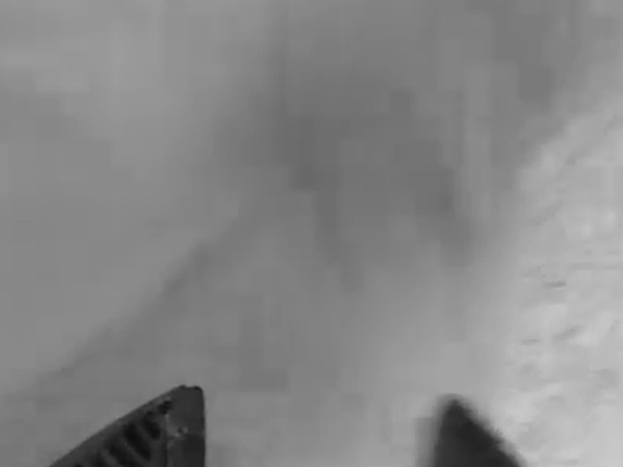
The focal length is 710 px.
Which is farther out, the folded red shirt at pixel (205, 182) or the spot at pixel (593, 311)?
the spot at pixel (593, 311)
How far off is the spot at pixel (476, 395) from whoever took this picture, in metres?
0.217 m
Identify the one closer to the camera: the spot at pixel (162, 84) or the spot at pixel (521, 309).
the spot at pixel (162, 84)
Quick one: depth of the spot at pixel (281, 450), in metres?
0.208 m
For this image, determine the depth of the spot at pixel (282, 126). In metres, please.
0.190 m
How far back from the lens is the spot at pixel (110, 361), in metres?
0.191 m
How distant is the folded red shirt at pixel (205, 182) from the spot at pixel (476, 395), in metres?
0.104 m
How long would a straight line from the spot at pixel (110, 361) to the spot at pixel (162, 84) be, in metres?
0.076 m
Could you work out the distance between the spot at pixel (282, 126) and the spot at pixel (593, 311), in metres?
0.109 m
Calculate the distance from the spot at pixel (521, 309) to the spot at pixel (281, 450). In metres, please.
0.082 m
